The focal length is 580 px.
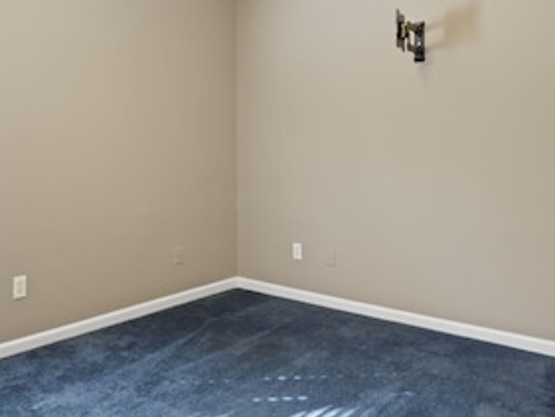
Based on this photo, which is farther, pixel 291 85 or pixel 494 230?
pixel 291 85

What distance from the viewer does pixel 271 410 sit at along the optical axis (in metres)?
2.66

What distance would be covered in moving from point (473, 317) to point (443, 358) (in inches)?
17.7

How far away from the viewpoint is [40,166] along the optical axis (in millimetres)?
3242

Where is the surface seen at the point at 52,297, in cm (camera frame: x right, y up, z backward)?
(-133, -51, -340)

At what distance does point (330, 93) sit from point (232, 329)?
1732mm

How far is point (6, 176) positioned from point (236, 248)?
2.03 metres

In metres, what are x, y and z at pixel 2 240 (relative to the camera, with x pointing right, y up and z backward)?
(-1.50, -0.16, -3.10)

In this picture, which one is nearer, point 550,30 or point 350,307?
point 550,30

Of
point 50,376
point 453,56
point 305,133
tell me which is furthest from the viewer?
point 305,133

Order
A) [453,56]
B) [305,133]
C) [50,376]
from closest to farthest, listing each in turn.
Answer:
[50,376], [453,56], [305,133]

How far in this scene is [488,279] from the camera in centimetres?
351

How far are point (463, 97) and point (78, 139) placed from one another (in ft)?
7.69

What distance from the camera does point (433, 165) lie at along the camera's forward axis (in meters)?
3.65

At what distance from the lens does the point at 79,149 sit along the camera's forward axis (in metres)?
3.45

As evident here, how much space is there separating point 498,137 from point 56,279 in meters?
2.72

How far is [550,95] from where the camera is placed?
3.18 m

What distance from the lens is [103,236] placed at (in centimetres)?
365

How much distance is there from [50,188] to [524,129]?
2.73 metres

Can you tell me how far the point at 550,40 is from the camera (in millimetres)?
3147

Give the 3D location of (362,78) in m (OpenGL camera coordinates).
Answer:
(0.57, 0.90, -3.88)

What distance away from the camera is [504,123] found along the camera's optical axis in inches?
132

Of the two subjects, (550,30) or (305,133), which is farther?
(305,133)
